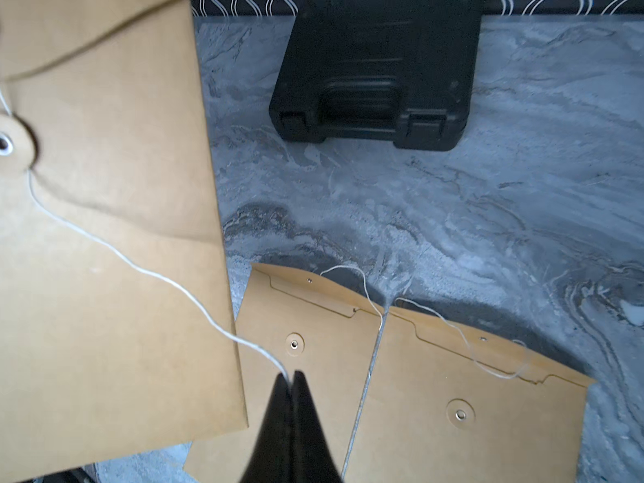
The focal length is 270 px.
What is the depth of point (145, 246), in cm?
13.6
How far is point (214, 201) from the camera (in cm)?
13.6
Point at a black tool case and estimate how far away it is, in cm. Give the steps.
Location: (376, 76)
Endpoints: (283, 60), (473, 72)
Size in pixels = √((473 − 283)² + (72 − 60)²) = 190 px
Physical size ≈ 22.8 cm
Distance from the camera = focal length × physical size / size in pixels = 270 × 22.8 / 190 = 32.4 cm
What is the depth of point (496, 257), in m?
0.291
